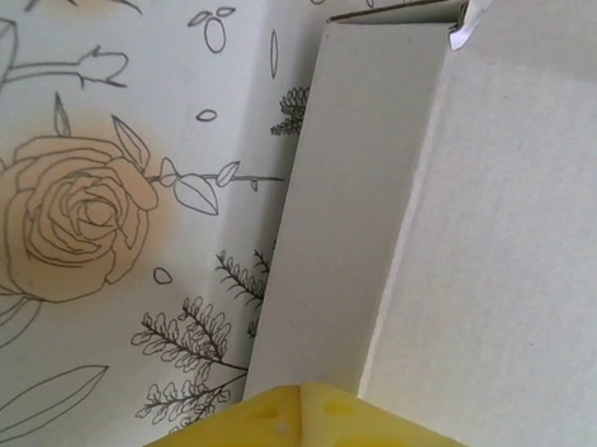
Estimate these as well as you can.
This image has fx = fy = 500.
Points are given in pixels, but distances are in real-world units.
the spot at pixel [486, 427] to the spot at pixel [129, 293] dist ... 7.7 cm
distance from camera to the spot at pixel [406, 333] ... 9.6 cm
the spot at pixel [129, 293] camera range ... 8.5 cm
distance camera to the spot at pixel [534, 341] ... 9.6 cm
closest between the spot at pixel [302, 313] and the spot at pixel [164, 108] ... The spot at pixel [164, 108]
distance from camera to the spot at pixel [576, 403] ... 9.9 cm
the spot at pixel [486, 427] z distance from camera ... 10.3 cm
the spot at pixel [302, 313] ↔ the spot at pixel [576, 403] distance ... 5.8 cm
